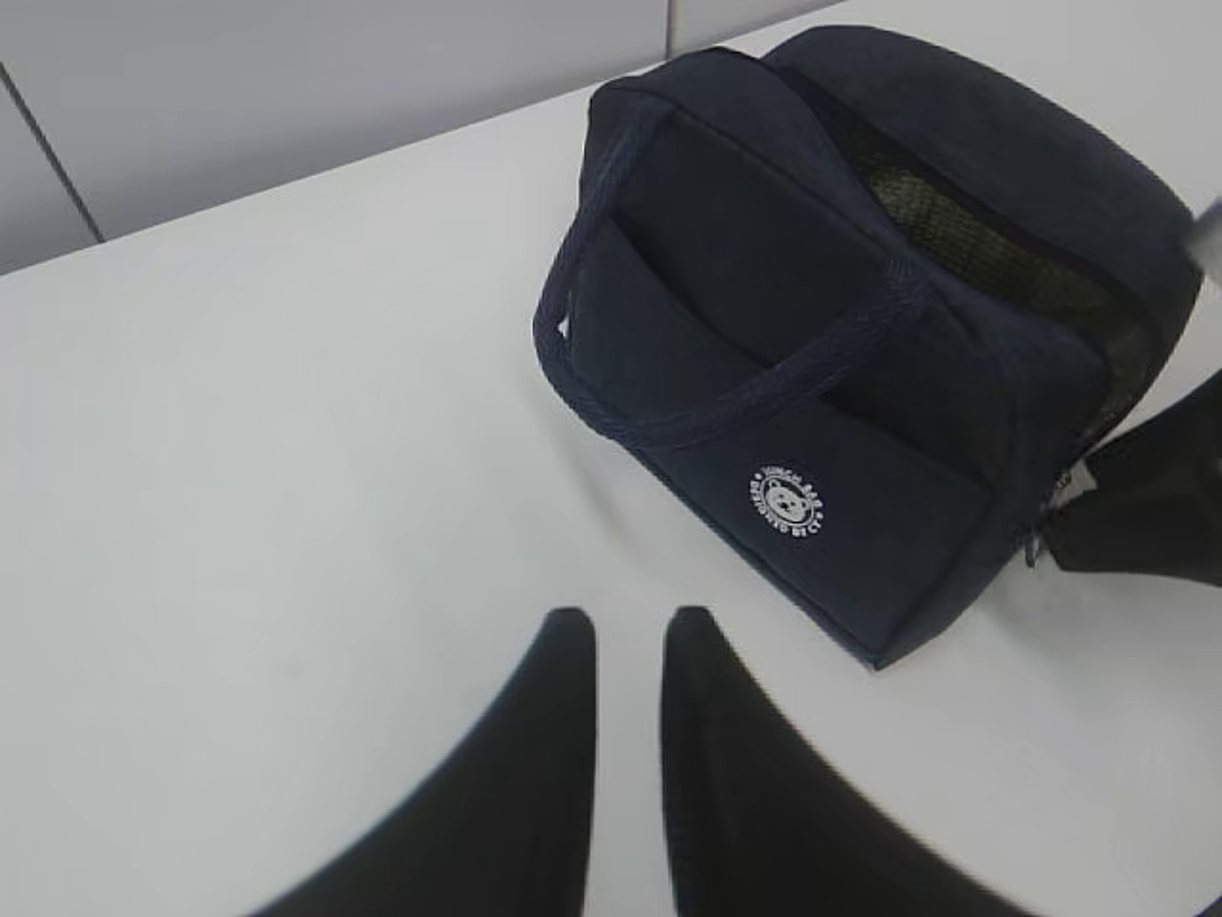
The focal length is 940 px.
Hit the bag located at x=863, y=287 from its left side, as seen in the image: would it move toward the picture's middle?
No.
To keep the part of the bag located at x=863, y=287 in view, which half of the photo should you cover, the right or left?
Left.
